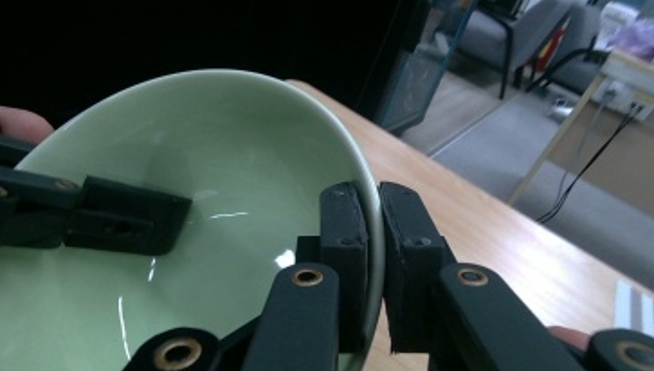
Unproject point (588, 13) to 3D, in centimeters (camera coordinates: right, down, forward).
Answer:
(201.8, -132.9, 298.3)

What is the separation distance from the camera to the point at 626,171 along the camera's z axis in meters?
1.30

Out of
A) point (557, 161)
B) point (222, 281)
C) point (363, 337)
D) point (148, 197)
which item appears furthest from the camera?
point (557, 161)

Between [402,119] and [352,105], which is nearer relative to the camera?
[352,105]

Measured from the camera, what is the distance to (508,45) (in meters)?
2.77

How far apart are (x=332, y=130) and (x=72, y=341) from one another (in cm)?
10.5

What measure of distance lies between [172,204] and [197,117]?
32 millimetres

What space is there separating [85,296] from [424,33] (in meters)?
1.54

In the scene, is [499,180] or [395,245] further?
[499,180]

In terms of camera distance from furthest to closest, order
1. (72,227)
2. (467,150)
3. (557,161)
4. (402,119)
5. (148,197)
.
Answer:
(467,150) > (402,119) > (557,161) > (148,197) > (72,227)

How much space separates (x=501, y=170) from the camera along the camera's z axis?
2.02 meters

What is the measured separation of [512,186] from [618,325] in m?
1.68

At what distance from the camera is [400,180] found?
453mm

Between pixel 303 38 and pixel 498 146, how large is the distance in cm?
146.2

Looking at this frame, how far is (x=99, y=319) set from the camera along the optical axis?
0.14 metres

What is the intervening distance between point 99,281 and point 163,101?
7.0cm

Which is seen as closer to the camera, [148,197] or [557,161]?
[148,197]

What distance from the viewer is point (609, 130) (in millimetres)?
1290

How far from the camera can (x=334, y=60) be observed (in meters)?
1.34

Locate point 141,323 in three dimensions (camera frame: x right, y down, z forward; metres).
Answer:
(-0.068, 0.051, 0.144)

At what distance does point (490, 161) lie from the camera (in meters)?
2.06

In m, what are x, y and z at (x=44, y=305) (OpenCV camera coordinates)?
(-0.088, 0.037, 0.122)

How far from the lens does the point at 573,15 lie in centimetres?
304.0
